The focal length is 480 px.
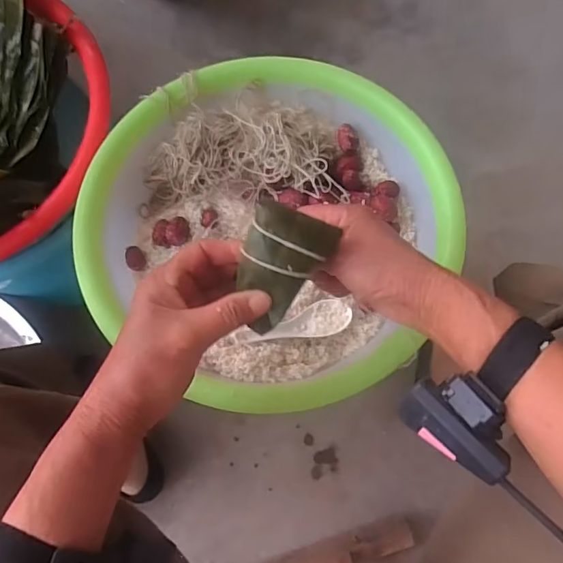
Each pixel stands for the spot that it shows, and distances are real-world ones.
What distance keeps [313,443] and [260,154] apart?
46.8 centimetres

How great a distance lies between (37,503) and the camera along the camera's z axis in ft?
0.840

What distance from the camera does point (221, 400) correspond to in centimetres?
39.1

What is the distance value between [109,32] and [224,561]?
106.2cm

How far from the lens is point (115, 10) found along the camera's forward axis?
1059 millimetres

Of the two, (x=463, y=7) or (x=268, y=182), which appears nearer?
(x=268, y=182)

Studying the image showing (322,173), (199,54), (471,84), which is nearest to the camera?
(322,173)

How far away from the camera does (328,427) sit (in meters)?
0.759

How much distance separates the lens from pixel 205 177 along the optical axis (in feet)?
1.716

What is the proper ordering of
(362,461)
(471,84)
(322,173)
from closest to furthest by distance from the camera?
(322,173) < (362,461) < (471,84)

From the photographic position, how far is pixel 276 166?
1.671 feet

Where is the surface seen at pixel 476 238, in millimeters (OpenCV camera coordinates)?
(359, -78, 877)

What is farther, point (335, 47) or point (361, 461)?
point (335, 47)

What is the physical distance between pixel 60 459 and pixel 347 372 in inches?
9.37

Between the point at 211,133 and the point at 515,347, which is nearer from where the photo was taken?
the point at 515,347

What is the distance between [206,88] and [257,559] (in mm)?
667

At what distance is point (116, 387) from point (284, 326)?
9.15 inches

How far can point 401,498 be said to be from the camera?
2.353 feet

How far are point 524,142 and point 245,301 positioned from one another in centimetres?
89.7

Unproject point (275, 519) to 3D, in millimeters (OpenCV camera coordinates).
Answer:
(-10, 368, 737)

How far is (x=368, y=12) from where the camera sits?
1.037 metres

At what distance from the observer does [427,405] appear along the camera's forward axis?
29.7 cm

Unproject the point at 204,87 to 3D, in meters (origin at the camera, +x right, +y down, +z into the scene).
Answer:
(-0.085, -0.216, 0.530)
